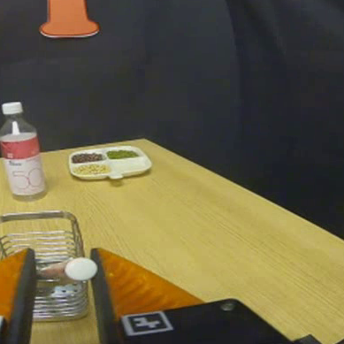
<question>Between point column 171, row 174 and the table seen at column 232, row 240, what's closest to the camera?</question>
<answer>That's the table seen at column 232, row 240.</answer>
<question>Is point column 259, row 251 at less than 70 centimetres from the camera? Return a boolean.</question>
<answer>True</answer>
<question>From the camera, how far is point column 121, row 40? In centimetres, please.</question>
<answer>That's 69.2 centimetres.</answer>
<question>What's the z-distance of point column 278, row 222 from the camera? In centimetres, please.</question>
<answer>The depth is 40.4 centimetres.</answer>
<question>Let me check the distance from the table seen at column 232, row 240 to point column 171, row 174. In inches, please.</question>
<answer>They're about 8.1 inches apart.</answer>
